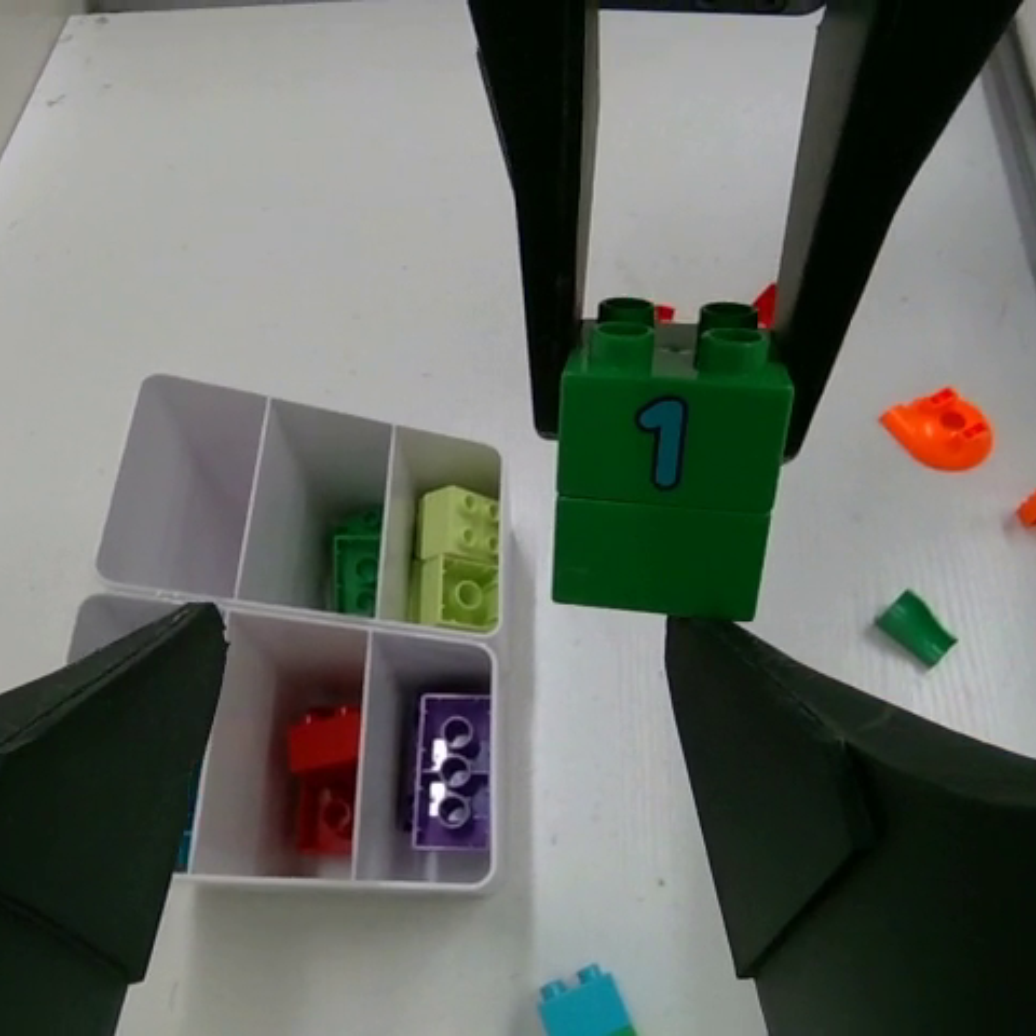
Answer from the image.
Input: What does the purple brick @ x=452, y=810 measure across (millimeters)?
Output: 30
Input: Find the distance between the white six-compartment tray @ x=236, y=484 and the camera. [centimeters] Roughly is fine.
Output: 42
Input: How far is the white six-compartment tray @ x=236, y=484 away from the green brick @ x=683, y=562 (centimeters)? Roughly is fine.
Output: 33
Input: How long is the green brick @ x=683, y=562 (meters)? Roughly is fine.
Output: 0.03
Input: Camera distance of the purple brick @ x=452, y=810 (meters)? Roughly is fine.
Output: 0.35
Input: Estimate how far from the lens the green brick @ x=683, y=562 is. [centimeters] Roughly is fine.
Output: 13
